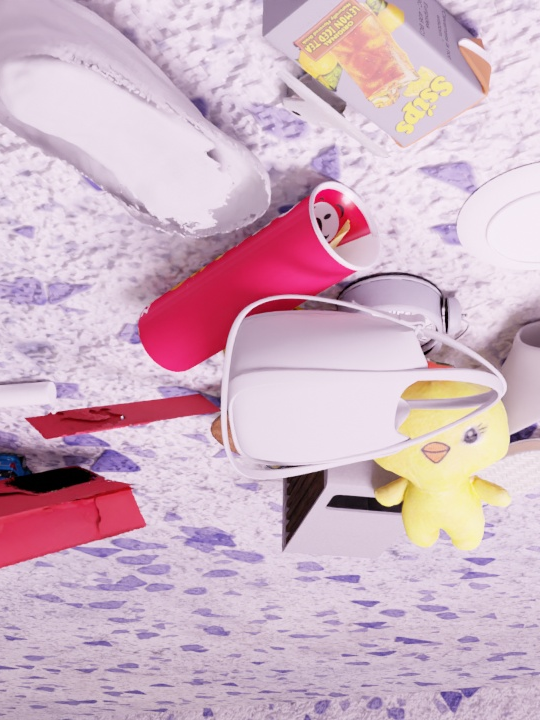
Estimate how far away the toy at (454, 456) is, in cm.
85.8
